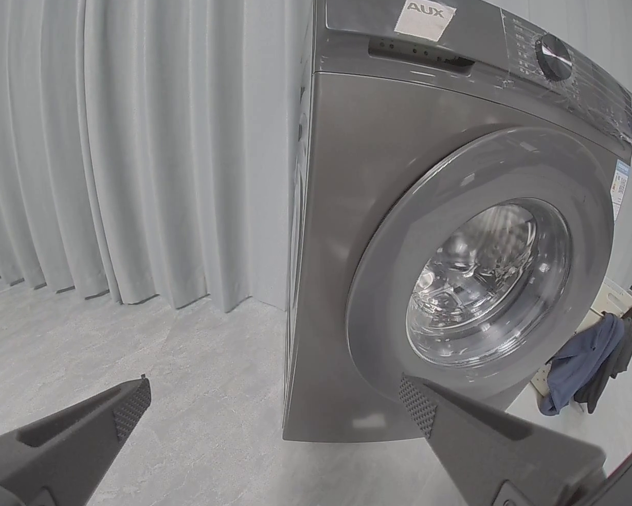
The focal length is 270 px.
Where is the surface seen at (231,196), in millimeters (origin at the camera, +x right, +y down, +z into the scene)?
(-259, -177, 795)

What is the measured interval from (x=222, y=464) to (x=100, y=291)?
84.6cm

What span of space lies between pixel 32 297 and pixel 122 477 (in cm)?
97.0

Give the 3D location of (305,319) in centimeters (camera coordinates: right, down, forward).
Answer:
(-1.3, 9.5, 37.7)

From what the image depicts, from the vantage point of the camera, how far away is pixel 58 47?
454 mm

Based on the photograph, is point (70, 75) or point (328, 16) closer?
point (328, 16)

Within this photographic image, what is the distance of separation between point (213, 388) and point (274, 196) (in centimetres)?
58.6

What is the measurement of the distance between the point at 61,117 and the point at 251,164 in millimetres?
678

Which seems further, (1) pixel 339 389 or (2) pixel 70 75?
(2) pixel 70 75

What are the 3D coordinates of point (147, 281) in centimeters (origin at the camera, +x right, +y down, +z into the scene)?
(-64.1, 11.6, 90.0)

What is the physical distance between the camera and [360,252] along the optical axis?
13.10 inches

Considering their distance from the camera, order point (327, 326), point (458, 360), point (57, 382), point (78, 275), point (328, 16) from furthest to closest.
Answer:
point (78, 275)
point (57, 382)
point (458, 360)
point (327, 326)
point (328, 16)

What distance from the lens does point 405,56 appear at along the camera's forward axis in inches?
9.30

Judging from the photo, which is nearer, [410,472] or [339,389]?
[339,389]

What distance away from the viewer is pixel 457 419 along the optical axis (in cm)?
7.0

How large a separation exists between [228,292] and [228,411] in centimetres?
42.0

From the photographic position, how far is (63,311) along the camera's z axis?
764mm

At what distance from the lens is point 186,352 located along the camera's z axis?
2.472ft

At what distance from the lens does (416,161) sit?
11.36 inches

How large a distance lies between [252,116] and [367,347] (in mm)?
681

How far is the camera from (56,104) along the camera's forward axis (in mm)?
534

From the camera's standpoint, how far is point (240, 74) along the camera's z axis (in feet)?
2.168

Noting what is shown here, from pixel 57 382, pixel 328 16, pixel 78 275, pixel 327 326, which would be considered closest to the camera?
pixel 328 16
